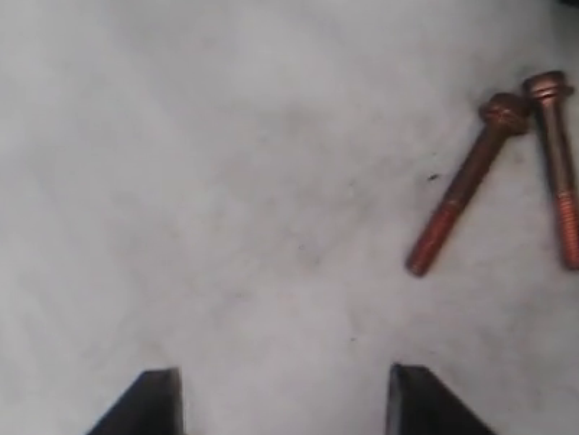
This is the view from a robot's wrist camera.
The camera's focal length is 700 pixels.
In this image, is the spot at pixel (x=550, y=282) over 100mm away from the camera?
yep
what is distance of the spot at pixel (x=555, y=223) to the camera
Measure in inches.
Roughly 11.0in from the viewpoint.
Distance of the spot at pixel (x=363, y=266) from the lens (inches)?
Somewhere near 10.6in.
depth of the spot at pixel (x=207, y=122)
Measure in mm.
It's 273mm away.
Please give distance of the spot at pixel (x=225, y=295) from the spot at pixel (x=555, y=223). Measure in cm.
Approximately 13.0cm.
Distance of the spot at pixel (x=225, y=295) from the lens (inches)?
It's 10.4in away.
